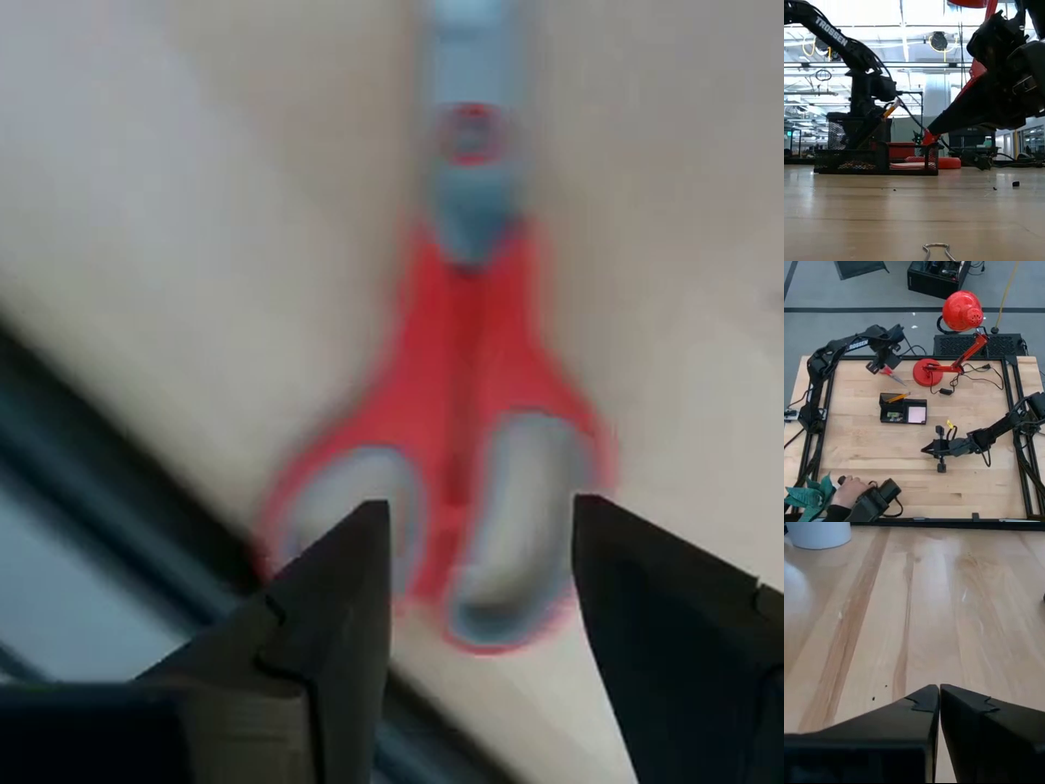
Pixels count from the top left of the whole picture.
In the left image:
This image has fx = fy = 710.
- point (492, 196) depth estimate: 5.0 in.
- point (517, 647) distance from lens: 6.8 in.
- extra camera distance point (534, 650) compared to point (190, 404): 1.0 in.
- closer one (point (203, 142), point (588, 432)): Point (203, 142).
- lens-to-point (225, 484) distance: 6.2 in.
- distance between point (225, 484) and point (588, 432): 3.1 in.
